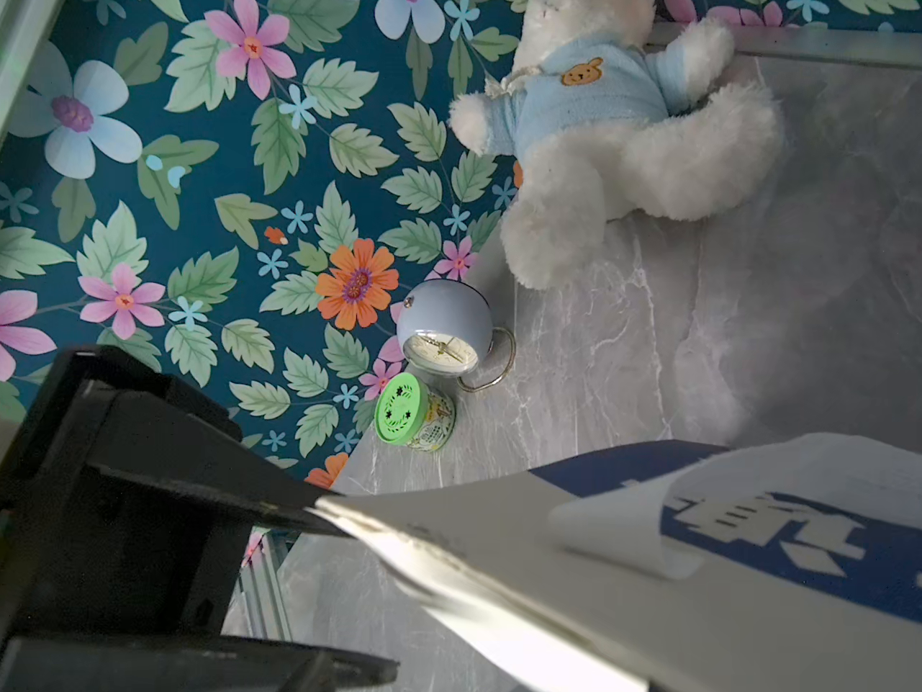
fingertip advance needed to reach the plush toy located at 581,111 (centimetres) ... 34.9
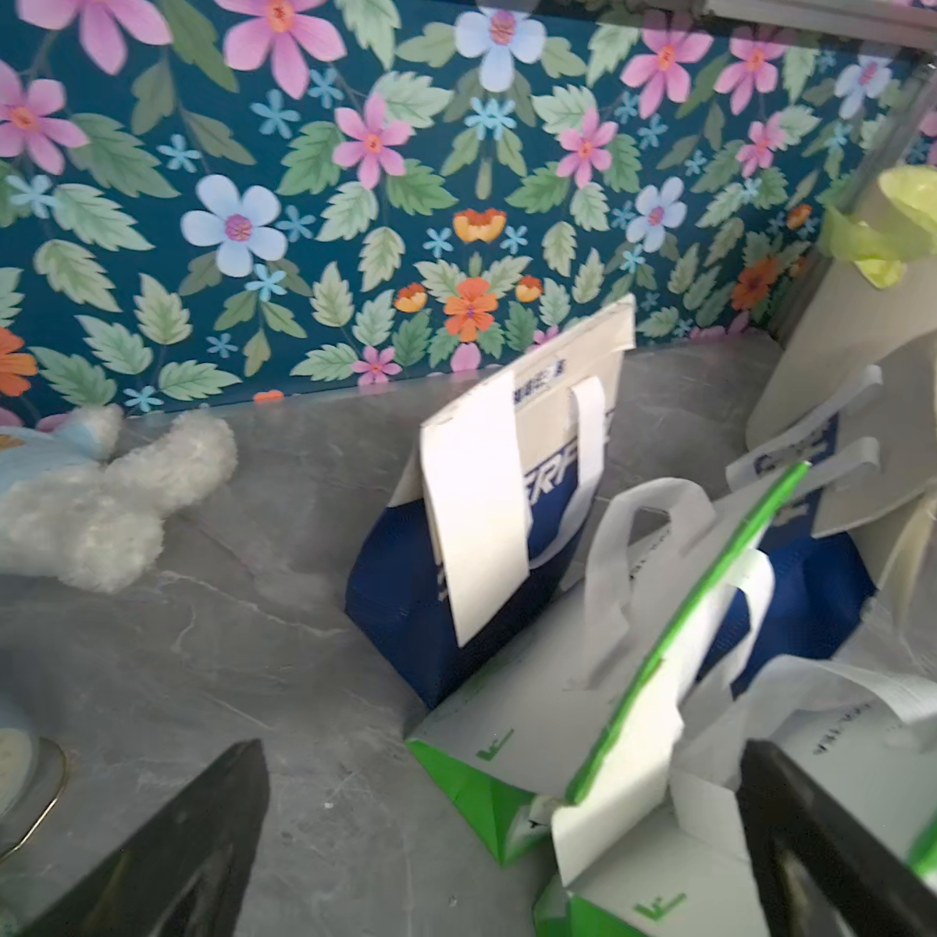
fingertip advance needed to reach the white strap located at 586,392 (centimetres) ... 28.1
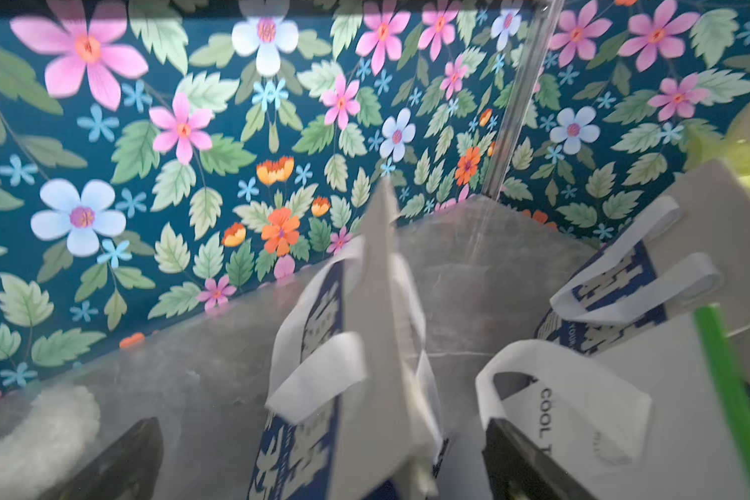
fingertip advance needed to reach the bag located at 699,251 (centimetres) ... 15.8
